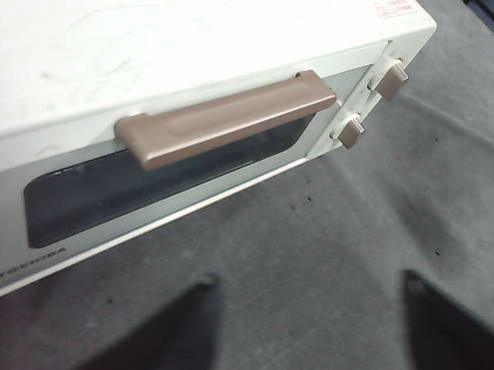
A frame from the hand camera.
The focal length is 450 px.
Operator: How much distance separates the camera from the beige handle? Answer in a sentence.
Robot: The depth at the beige handle is 222 mm.
Operator: The beige handle: how wide? Answer in a sentence.
Robot: The width of the beige handle is 27 mm.
